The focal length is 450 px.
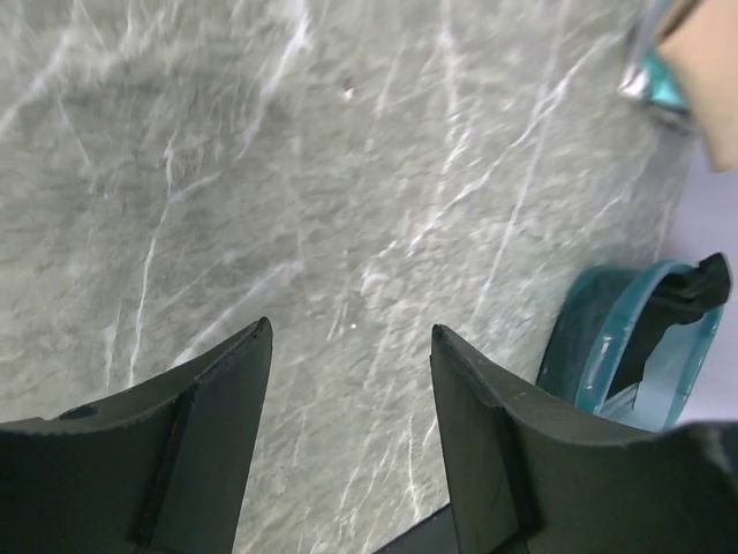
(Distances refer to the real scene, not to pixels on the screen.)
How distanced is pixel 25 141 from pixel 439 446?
41.0 centimetres

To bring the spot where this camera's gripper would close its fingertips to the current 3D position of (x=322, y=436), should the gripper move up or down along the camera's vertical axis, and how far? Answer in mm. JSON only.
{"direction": "down", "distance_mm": 103}

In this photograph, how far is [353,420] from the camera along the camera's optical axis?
363 mm

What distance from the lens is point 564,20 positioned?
1.230 feet

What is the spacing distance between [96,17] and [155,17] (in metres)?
0.024

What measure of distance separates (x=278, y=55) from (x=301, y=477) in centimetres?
29.2

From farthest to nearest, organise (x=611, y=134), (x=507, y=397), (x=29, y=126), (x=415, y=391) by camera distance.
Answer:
(x=611, y=134) → (x=415, y=391) → (x=29, y=126) → (x=507, y=397)

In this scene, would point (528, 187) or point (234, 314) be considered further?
point (528, 187)

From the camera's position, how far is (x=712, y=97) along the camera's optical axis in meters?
0.436

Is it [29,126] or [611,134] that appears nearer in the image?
[29,126]

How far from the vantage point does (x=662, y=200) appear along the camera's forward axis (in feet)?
2.009

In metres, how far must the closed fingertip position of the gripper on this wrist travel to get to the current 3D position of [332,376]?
0.194

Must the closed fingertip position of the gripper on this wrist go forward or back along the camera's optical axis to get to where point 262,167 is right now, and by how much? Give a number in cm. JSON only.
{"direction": "forward", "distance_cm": 10.4}

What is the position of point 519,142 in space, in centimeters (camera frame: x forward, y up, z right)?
(38.6, 11.8, 13.1)

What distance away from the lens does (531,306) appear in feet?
1.573

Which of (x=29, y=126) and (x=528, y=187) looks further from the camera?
(x=528, y=187)

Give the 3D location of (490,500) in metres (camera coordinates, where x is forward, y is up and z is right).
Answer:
(0.080, -0.039, 0.022)

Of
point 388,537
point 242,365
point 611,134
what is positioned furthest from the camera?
point 611,134

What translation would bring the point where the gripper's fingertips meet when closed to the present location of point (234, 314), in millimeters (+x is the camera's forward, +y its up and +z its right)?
(121, -3, -73)

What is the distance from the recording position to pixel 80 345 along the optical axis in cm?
22.3

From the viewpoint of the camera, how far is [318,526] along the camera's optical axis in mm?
377

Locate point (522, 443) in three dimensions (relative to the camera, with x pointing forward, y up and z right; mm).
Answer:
(64, -23, 22)

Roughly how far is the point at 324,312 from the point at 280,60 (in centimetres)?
15.8

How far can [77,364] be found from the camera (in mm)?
225

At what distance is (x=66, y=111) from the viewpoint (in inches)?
7.56

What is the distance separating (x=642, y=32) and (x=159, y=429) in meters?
0.554

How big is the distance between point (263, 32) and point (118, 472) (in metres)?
0.231
